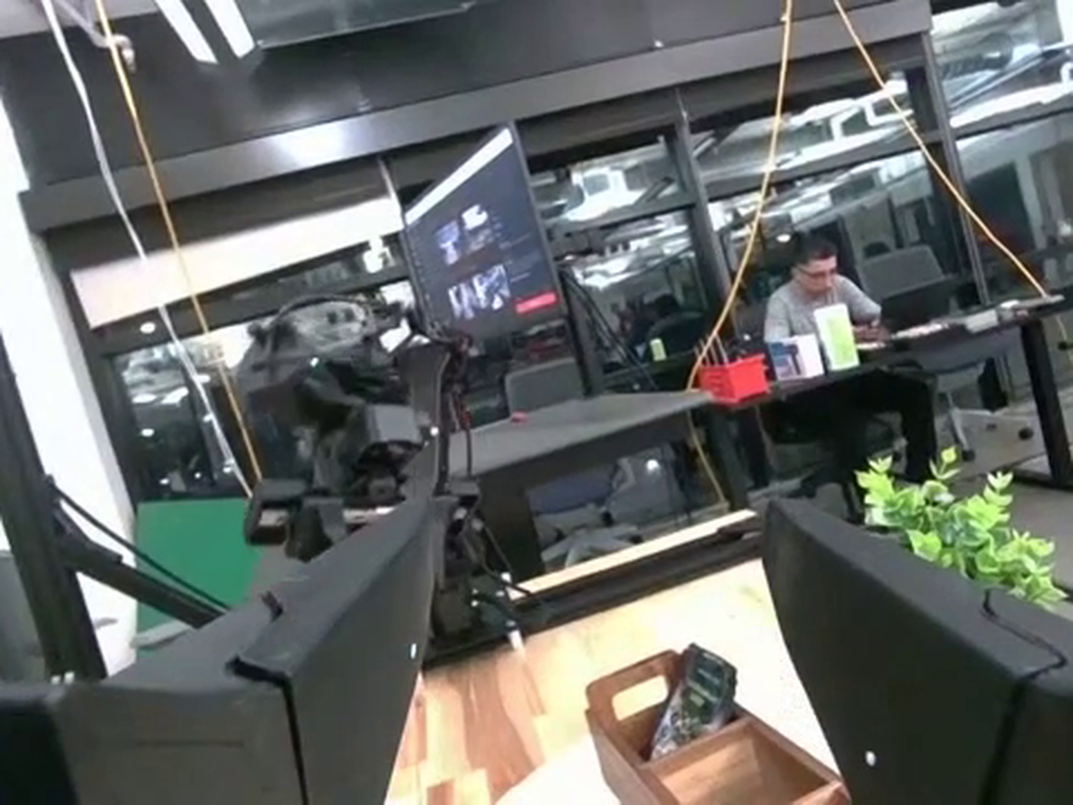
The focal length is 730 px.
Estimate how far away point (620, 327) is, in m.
3.681
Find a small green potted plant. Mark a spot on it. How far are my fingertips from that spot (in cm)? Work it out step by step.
Where the fingertips would meet: at (618, 527), depth ≈ 10.9 cm
Small green potted plant: at (955, 528), depth ≈ 36.5 cm
Ahead = object depth - fingertip depth = 36.5 - 10.9 = 25.6 cm
Right of the fingertips ≈ 19.5 cm
Down from the fingertips ≈ 4.5 cm
Total distance = sqrt(ahead^2 + right^2 + down^2) = sqrt(25.6^2 + 19.5^2 + 4.5^2) = 32.5 cm
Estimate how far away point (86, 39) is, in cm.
319.4
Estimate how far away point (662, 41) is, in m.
3.512
